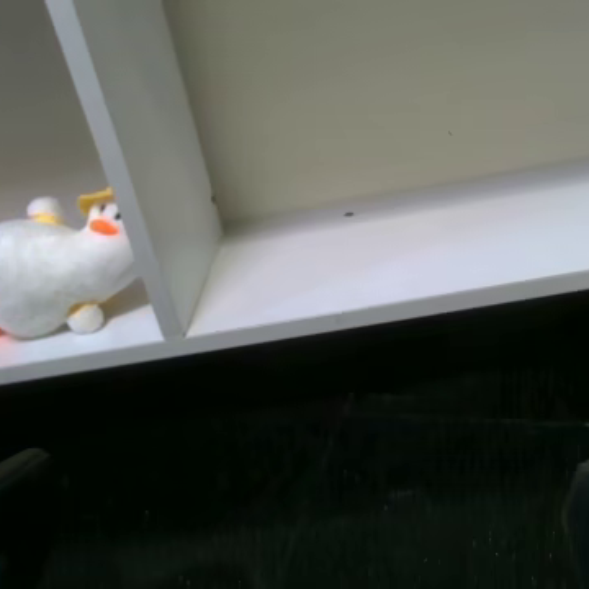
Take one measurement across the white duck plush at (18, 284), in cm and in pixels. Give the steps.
Actual span ≈ 7.4 cm
Edge pixels: (8, 221), (27, 338)
Apparent span = √((27 - 8)² + (338 - 221)²) = 119 px
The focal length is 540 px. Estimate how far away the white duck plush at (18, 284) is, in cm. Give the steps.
Distance = focal length · actual span / apparent span = 540 · 7.4 / 119 = 33.6 cm
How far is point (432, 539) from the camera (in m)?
0.270
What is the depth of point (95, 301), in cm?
33.6
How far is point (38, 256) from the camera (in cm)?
32.0
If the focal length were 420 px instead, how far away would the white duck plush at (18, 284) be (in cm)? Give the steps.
Distance = focal length · actual span / apparent span = 420 · 7.4 / 119 = 26.1 cm
